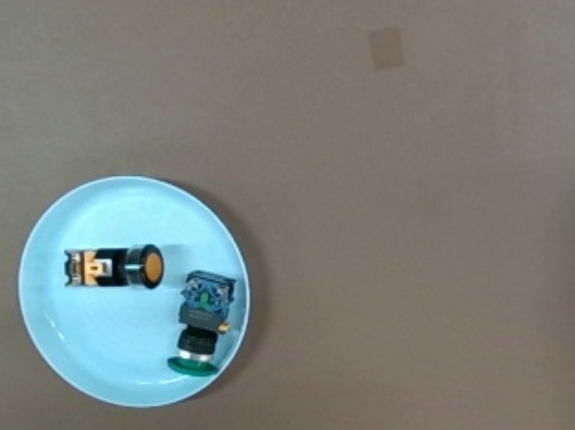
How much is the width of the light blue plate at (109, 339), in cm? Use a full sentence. The true width of the light blue plate at (109, 339) is 18.4cm.
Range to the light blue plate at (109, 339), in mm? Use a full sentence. The depth of the light blue plate at (109, 339) is 584mm.
